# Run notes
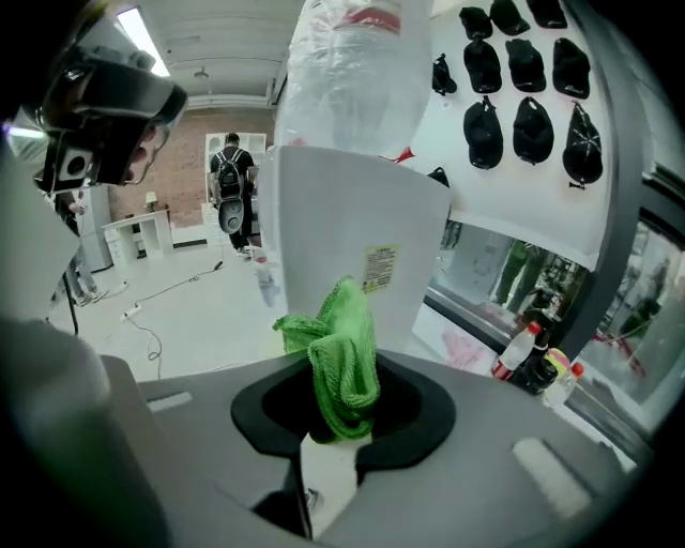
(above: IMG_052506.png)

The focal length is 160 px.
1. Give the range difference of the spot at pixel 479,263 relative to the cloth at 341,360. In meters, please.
About 0.480 m further away.
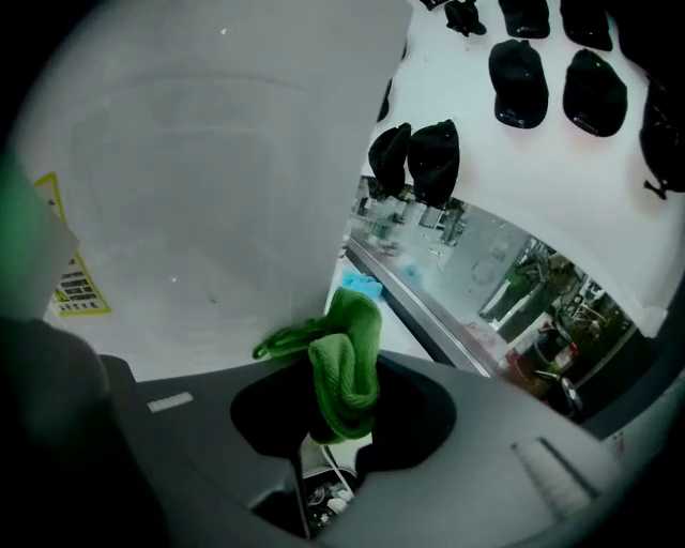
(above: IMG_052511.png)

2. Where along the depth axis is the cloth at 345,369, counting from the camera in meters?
Close to 0.077 m.
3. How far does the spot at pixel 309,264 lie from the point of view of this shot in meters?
0.079 m.
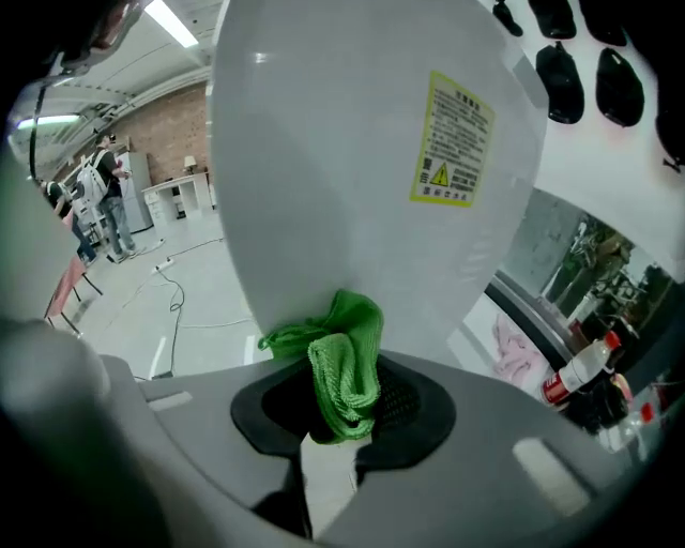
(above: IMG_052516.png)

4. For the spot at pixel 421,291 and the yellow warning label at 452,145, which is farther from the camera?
The spot at pixel 421,291 is more distant.
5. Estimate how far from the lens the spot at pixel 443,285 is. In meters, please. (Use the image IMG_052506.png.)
Maybe 0.747 m.
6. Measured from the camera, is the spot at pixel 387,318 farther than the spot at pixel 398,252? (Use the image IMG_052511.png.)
no
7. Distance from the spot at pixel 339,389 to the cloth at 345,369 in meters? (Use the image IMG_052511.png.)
Approximately 0.012 m.
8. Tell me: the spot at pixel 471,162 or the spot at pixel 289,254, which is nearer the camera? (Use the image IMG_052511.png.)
The spot at pixel 289,254 is closest.
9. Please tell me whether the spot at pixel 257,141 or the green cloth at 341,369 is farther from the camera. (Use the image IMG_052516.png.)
It's the green cloth at 341,369.
